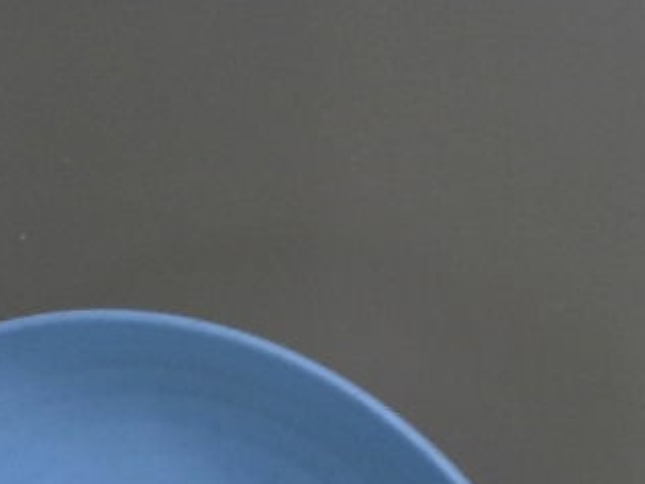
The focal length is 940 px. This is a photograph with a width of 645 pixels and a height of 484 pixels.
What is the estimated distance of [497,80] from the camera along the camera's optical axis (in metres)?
0.228

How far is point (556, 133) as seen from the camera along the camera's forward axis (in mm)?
224

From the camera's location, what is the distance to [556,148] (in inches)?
8.80

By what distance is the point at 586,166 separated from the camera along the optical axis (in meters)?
0.222

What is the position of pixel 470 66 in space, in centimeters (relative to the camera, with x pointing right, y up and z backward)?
(3.5, 4.2, -23.0)

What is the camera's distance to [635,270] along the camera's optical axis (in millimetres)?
217

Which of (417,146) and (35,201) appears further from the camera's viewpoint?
(35,201)

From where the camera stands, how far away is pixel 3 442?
239 millimetres

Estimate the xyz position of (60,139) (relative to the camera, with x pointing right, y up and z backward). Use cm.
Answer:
(-6.9, 2.6, -25.4)

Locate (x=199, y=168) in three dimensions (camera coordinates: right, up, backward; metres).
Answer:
(-0.031, 0.018, -0.244)

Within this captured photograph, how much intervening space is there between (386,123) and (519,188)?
36 mm

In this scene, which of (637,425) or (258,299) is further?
(258,299)

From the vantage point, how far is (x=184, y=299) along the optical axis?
0.796ft

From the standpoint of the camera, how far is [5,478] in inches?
9.52

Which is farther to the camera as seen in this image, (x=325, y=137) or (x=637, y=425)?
(x=325, y=137)

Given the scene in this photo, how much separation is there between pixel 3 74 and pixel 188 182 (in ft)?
0.197

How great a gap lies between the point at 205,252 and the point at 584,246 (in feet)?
0.308

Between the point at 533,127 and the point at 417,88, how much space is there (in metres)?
0.030

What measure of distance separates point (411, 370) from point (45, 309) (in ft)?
0.323

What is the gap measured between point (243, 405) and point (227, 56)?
8.8 centimetres

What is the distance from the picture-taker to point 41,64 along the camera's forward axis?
25.6cm
